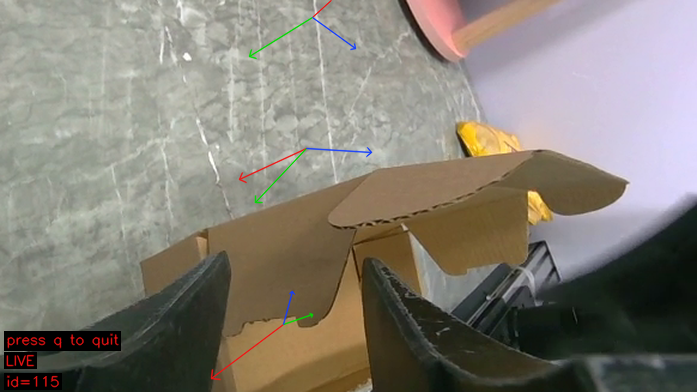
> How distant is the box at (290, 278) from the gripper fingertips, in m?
0.023
